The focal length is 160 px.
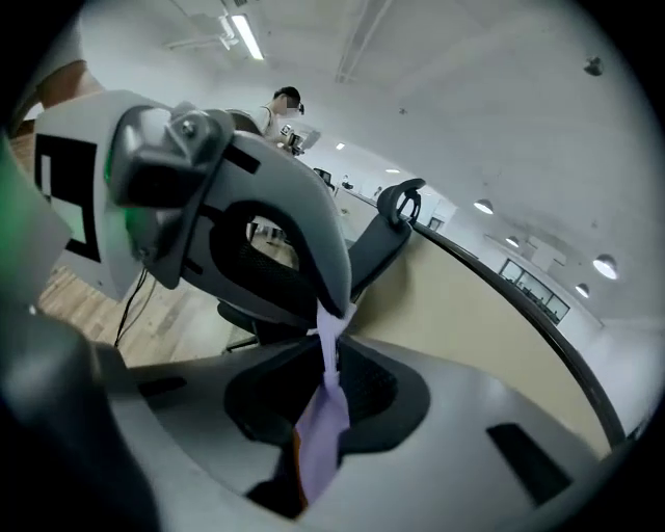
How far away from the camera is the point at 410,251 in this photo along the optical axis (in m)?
0.651

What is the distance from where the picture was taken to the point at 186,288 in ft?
3.351

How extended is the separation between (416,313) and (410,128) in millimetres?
4044

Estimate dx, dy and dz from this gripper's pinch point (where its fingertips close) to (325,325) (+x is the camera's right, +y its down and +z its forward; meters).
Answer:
(0.004, -0.014, -0.018)

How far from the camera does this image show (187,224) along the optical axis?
7.2cm

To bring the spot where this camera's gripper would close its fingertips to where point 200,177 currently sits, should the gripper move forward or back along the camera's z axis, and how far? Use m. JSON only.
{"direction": "back", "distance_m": 0.045}

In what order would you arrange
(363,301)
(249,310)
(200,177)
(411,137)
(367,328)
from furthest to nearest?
(411,137), (363,301), (367,328), (249,310), (200,177)

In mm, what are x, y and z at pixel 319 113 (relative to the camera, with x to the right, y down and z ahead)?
(-286, -3571, 3001)

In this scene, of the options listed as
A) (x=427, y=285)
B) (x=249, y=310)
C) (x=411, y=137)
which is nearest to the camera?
(x=249, y=310)

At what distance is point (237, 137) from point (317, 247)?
0.247 ft

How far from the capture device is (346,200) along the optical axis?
1.747m

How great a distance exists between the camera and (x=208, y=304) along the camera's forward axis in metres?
1.008

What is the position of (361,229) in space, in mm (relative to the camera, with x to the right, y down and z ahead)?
(229, -234, 1174)

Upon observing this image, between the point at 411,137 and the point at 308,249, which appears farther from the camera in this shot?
the point at 411,137

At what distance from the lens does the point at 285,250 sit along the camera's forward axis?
2.057 metres

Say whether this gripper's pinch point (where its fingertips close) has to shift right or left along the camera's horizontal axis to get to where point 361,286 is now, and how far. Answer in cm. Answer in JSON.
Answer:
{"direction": "right", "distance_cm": 9.5}

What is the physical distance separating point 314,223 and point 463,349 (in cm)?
52.9

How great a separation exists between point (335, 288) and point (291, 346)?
0.153 feet

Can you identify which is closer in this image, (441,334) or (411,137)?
(441,334)

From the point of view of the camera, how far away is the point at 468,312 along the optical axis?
1.162 ft

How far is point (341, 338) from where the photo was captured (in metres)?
0.082

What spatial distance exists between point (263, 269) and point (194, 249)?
0.161 feet

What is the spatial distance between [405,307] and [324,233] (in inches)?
24.48

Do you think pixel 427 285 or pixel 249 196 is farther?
pixel 427 285

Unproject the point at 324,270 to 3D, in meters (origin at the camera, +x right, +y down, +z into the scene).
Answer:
(-0.004, 0.007, 0.098)

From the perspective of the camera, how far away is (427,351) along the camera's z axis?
43.1 centimetres

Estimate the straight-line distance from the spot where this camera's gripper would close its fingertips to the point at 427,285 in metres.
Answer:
0.554
